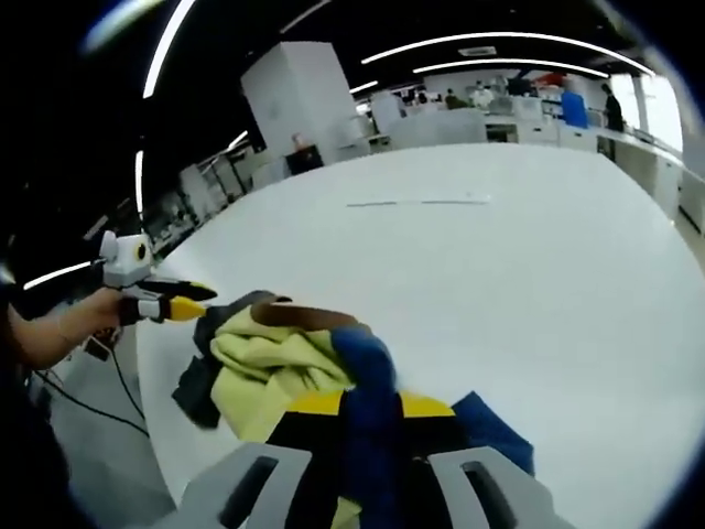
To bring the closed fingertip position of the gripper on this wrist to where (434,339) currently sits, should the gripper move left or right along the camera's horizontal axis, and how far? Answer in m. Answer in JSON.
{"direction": "right", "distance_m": 0.045}

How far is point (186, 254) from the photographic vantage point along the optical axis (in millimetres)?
865

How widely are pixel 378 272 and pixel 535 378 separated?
0.20m

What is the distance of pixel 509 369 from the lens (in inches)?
5.32

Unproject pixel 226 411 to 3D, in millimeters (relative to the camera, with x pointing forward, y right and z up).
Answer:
(147, -113, -104)

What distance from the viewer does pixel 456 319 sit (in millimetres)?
187

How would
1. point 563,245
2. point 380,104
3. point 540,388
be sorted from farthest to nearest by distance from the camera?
1. point 380,104
2. point 563,245
3. point 540,388

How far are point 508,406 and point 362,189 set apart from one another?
1.861 ft

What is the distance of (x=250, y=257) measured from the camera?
462mm

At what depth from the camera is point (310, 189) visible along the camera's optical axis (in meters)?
0.81

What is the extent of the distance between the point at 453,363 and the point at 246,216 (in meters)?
0.99

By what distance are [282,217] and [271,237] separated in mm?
130

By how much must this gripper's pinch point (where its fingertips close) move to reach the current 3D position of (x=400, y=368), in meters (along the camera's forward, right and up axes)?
(0.041, 0.016, -0.009)

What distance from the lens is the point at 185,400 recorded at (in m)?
0.19

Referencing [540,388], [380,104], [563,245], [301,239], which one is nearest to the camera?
[540,388]

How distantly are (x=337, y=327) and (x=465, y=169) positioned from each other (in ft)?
1.73

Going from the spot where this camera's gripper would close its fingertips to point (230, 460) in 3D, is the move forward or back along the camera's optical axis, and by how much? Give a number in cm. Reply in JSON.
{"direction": "back", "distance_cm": 8.0}

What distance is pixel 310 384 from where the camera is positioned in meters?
0.14

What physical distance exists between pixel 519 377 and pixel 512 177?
430 mm

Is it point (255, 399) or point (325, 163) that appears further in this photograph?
point (325, 163)

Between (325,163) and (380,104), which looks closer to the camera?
(380,104)

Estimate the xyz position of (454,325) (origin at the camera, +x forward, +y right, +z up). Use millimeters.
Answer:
(182, 75, -34)

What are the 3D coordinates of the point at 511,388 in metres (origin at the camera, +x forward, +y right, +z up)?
(0.124, 0.099, -0.070)

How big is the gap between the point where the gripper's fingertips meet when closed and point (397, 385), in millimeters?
38

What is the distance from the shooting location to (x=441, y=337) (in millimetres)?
179

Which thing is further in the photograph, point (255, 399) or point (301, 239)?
point (301, 239)

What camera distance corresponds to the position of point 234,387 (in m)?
0.16
